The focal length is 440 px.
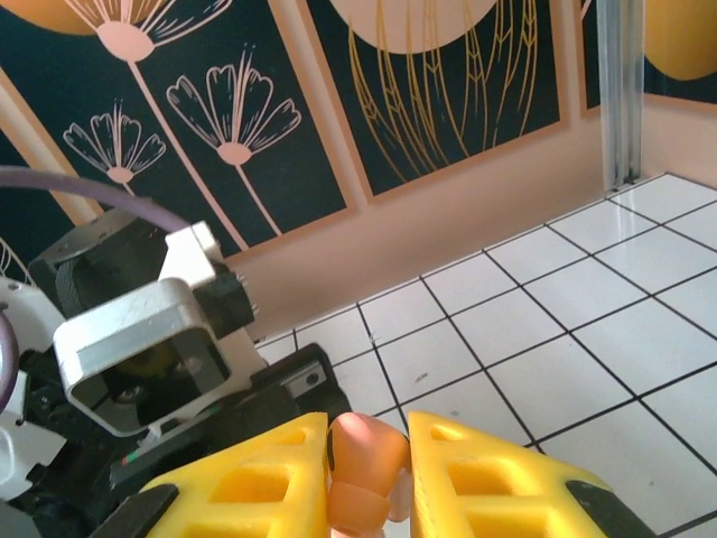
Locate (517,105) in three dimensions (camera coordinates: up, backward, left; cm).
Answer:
(24.5, -64.4, -23.2)

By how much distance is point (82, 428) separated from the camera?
0.851ft

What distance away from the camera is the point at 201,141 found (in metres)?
0.575

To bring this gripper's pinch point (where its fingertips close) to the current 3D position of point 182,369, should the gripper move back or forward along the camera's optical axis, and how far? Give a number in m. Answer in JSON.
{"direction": "forward", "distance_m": 0.046}

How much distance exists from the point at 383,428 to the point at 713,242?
59.4 cm

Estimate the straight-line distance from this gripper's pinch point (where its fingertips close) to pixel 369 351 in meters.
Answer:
0.470

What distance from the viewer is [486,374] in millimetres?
468

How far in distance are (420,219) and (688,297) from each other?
35.9cm

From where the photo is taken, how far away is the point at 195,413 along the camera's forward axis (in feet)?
0.598

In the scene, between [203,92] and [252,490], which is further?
[203,92]

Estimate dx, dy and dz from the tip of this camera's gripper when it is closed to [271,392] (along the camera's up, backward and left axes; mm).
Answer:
(-14, -87, 37)

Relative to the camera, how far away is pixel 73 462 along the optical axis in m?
0.353

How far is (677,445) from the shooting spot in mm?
349

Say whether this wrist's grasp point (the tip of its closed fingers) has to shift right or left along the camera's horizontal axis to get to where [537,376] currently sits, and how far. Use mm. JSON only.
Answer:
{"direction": "right", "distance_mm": 179}

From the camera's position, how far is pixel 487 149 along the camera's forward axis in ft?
2.183

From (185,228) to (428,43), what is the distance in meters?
0.521

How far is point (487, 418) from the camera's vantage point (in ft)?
1.395

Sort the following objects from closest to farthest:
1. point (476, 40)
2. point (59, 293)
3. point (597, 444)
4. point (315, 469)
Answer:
point (315, 469), point (59, 293), point (597, 444), point (476, 40)

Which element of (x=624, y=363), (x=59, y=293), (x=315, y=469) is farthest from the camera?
(x=624, y=363)

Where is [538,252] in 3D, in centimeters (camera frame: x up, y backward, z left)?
(2.9, -60.5, -24.7)

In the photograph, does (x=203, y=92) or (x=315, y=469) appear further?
(x=203, y=92)

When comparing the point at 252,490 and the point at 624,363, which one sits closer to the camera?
the point at 252,490

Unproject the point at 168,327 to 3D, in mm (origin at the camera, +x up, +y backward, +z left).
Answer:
(-16, -128, 55)

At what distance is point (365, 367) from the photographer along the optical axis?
53.7 cm

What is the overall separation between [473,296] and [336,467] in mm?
517

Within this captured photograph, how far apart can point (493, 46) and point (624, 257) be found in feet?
1.075

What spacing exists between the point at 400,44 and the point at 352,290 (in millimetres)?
365
